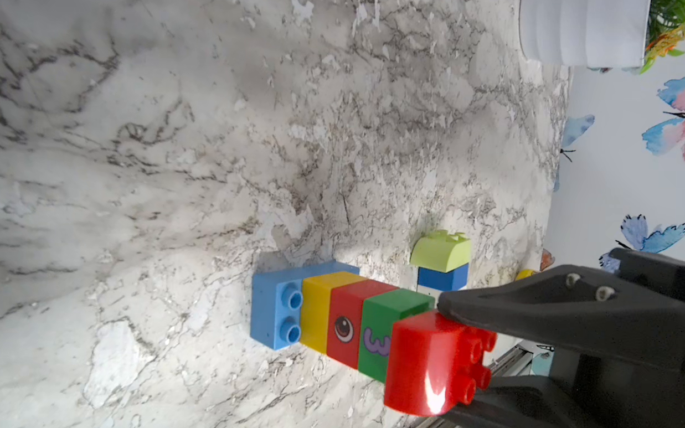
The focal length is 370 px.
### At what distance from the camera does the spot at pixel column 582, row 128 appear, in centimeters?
71.4 cm.

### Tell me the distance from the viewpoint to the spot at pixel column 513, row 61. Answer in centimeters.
43.0 cm.

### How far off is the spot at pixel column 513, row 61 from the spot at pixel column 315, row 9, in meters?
0.315 m.

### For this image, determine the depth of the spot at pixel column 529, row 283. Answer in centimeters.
15.8 cm.

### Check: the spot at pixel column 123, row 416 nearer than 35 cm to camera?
Yes.

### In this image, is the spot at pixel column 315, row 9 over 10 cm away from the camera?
Yes.

